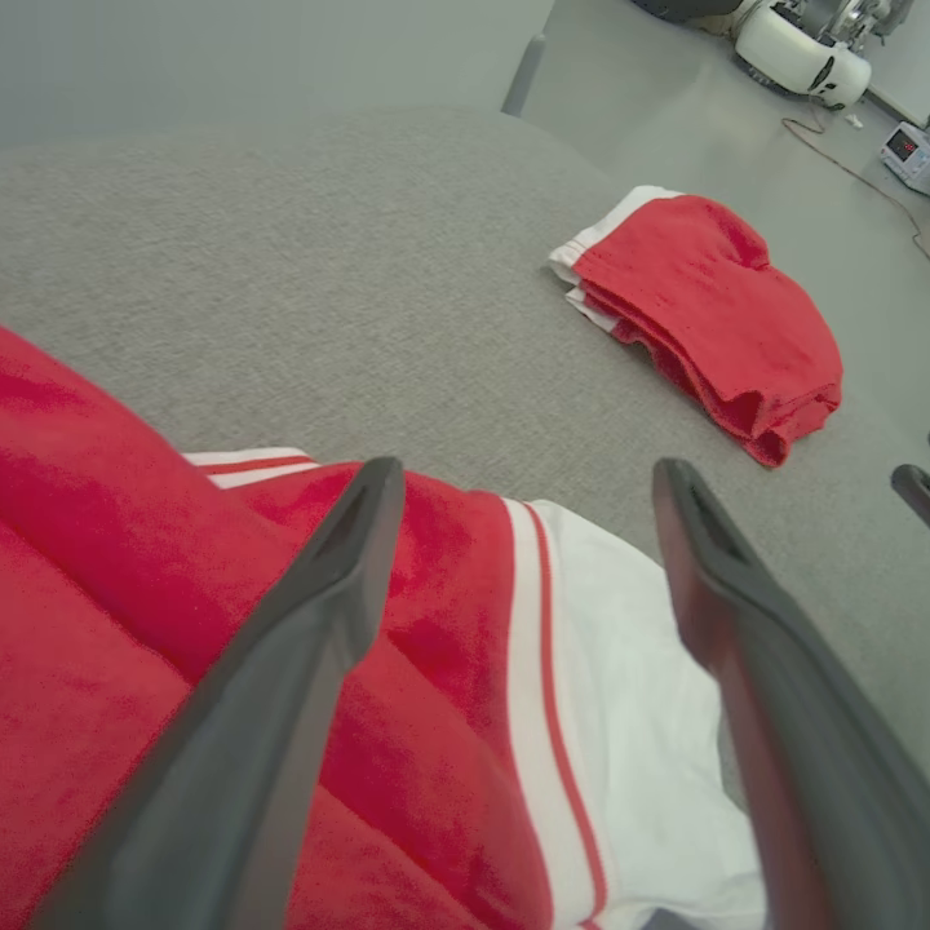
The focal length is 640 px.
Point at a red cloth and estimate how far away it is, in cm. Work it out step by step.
Position in the image: (678, 275)
Edge pixels: (618, 226), (832, 411)
Apparent size = sqrt((832 - 618)^2 + (411 - 226)^2) = 283 px
Real size ≈ 16.7 cm
Distance from the camera = focal length * real size / apparent size = 640 * 16.7 / 283 = 37.8 cm
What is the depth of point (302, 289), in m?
0.273
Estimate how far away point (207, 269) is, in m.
0.258
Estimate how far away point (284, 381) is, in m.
0.240
